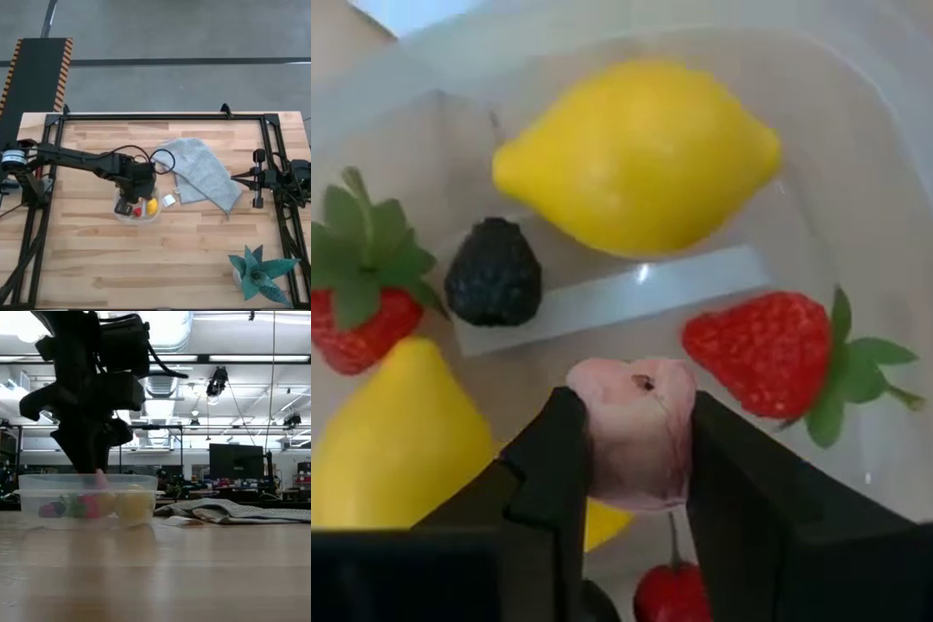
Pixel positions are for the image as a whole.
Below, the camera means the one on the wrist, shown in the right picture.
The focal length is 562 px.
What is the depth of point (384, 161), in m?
0.188
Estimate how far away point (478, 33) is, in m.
0.183
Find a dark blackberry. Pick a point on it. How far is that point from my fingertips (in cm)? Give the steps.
Where the fingertips would meet: pixel (632, 414), depth: about 11.0 cm
Dark blackberry: pixel (493, 273), depth: about 13.6 cm
Forward = object depth - fingertip depth = 13.6 - 11.0 = 2.6 cm
Right of the fingertips: about -3.1 cm
Down from the fingertips: about -2.9 cm
Total distance = sqrt(forward^2 + right^2 + down^2) = sqrt(2.6^2 + (-3.1)^2 + (-2.9)^2) = 5.0 cm
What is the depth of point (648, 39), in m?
0.187
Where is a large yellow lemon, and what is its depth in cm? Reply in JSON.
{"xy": [638, 155], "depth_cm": 12.5}
